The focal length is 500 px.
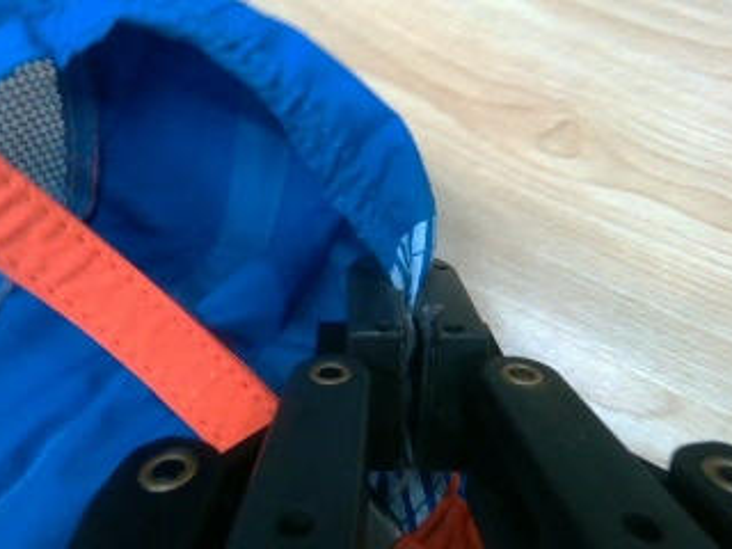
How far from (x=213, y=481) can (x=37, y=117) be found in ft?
0.255

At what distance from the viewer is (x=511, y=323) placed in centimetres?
11.9

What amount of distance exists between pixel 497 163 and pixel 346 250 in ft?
0.187

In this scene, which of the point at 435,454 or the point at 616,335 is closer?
the point at 435,454

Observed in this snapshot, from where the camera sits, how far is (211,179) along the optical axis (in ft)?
0.370

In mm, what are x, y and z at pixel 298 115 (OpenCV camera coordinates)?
(-12, -29, 90)

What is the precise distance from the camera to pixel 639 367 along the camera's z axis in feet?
0.388

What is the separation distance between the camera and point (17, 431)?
83mm

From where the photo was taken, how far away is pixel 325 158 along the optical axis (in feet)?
0.303

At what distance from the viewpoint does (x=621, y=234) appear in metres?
0.132

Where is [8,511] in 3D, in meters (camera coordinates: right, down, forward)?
(-0.058, 0.039, 0.078)

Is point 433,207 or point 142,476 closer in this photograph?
point 142,476

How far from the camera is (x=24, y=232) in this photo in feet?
0.257

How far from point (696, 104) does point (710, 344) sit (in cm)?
7.7

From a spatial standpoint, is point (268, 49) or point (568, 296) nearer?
point (268, 49)

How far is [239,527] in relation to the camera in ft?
0.148

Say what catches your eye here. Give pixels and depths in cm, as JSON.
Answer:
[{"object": "orange strap", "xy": [90, 284], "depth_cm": 8.0}]

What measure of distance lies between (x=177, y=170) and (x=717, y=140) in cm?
15.0
